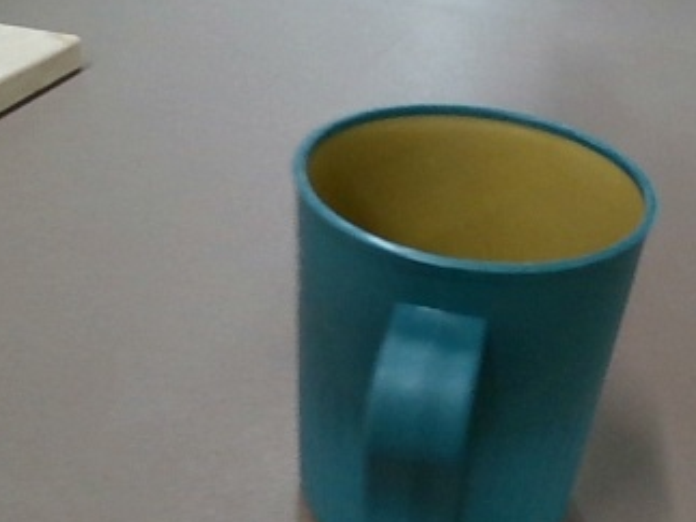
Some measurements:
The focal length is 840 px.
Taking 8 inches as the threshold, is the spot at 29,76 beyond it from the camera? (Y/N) Y
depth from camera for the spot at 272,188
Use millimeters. 380 millimeters
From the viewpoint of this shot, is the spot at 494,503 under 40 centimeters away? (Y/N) Y
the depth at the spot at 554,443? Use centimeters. 18.4 centimeters
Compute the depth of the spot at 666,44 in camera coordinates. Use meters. 0.627 meters
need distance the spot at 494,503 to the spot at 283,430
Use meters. 0.081 meters
